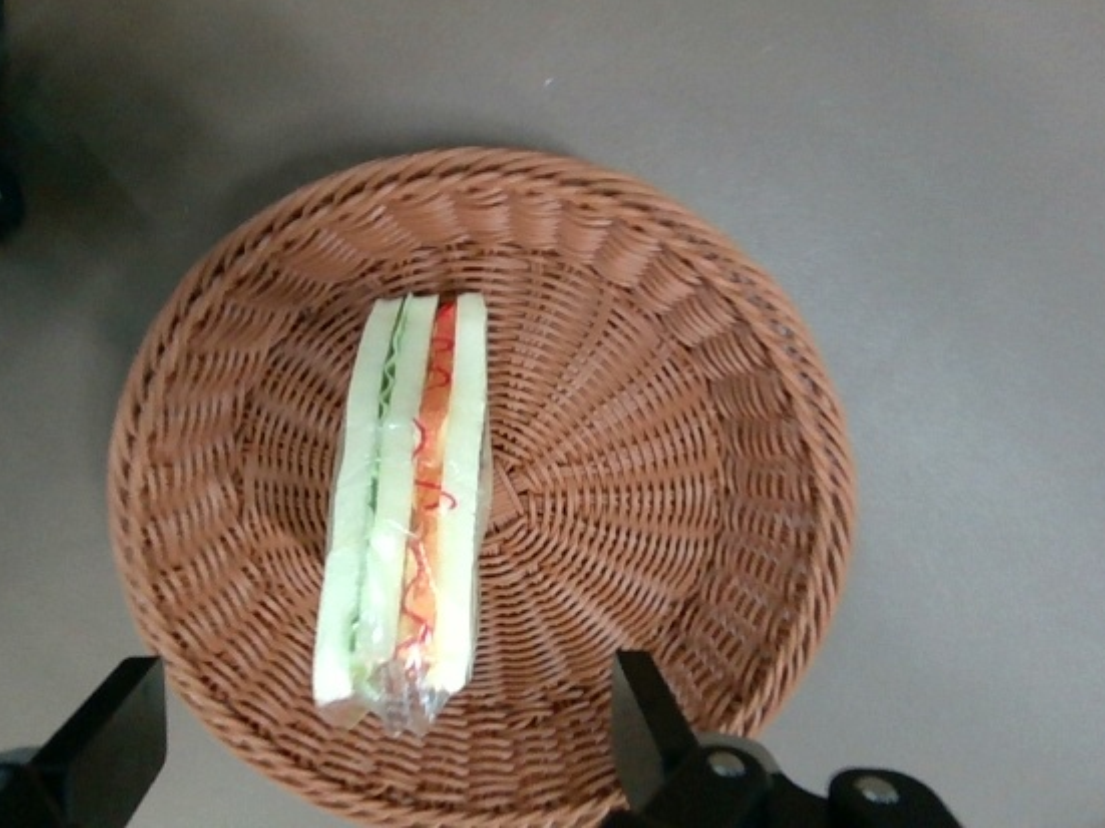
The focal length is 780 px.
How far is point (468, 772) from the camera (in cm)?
34.8
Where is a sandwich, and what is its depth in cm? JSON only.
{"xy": [408, 504], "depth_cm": 26.1}
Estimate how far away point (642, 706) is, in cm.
12.6
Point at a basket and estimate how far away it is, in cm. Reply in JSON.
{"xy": [694, 448], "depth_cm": 33.7}
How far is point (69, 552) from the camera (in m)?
0.370
